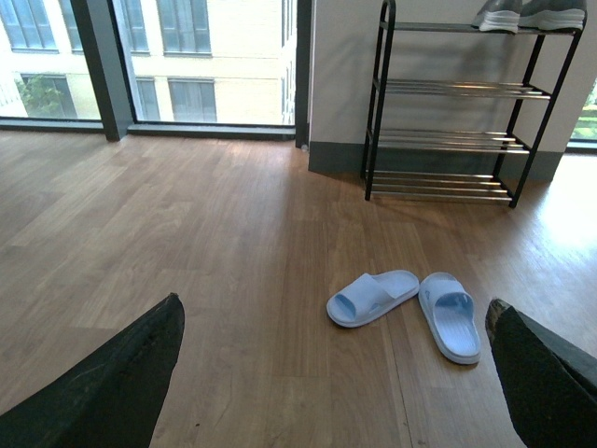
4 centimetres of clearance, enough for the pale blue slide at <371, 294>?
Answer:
no
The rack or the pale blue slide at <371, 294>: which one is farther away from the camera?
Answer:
the rack
